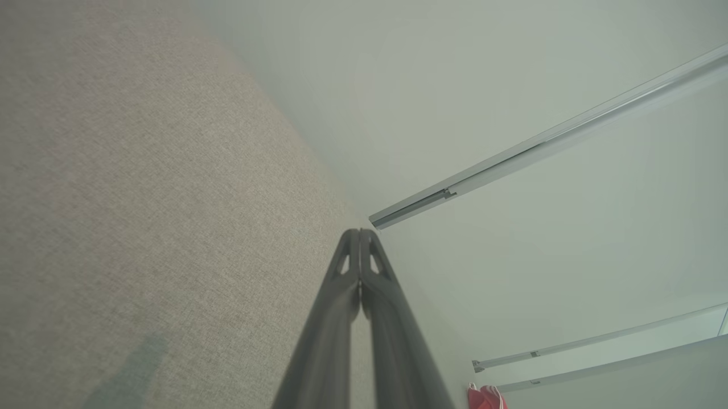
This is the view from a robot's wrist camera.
estimated depth of point [70, 351]:
122 millimetres
point [142, 50] range from camera:
244 millimetres
point [290, 232] or point [644, 82] farther away:
point [644, 82]
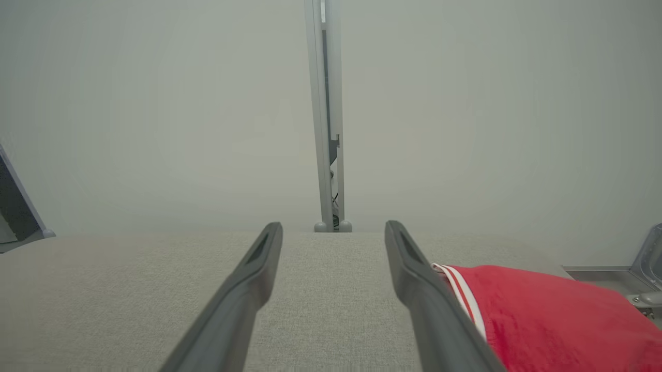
estimated depth of point [430, 220]:
767 millimetres
point [427, 133] range from camera:
670 millimetres
point [57, 325] or point [131, 95] farther away:
point [131, 95]
